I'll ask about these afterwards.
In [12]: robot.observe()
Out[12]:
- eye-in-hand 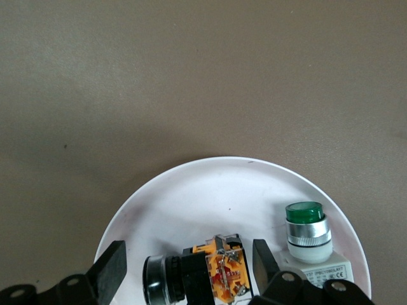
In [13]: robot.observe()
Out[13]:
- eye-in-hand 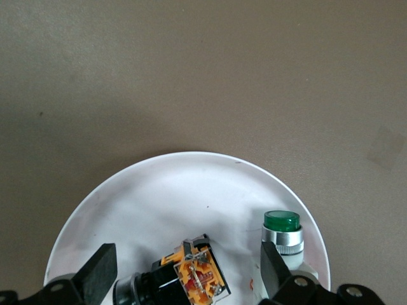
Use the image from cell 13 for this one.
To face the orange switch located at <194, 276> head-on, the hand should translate 4 millimetres to the right and 7 millimetres down.
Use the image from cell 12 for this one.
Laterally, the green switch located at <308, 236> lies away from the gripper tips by 74 millimetres to the right.
